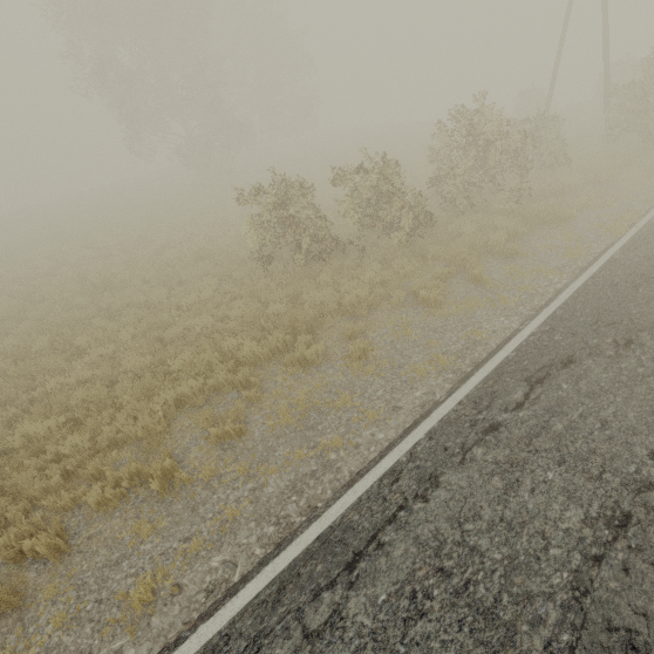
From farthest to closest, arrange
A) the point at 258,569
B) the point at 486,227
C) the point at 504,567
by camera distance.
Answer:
the point at 486,227 → the point at 258,569 → the point at 504,567

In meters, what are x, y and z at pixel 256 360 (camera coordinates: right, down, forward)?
(-1.48, 0.70, 7.92)

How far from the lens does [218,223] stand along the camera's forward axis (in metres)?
18.0

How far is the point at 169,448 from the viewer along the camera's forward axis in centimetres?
620

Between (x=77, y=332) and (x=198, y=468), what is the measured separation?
6382 mm

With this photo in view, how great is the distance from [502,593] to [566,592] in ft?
1.82

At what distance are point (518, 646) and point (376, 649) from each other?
119 cm

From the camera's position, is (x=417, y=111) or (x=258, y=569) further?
(x=417, y=111)

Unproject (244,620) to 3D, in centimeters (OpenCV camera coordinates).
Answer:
(-81, 291, 370)

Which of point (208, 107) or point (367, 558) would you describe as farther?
point (208, 107)

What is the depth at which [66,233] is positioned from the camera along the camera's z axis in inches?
870

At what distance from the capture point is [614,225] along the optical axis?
9.87 m

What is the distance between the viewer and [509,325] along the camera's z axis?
7253 millimetres

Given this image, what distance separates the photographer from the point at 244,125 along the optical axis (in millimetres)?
27975

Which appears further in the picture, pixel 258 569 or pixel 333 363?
pixel 333 363

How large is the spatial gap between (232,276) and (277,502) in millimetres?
8808

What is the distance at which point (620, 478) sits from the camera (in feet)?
13.3

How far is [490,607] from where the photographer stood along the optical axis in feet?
10.9

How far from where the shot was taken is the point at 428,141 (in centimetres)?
2832

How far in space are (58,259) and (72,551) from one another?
1727 cm

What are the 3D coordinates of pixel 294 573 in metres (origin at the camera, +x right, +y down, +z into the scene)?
(-0.34, 2.63, 3.97)

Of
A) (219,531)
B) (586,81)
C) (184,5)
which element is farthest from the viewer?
(586,81)
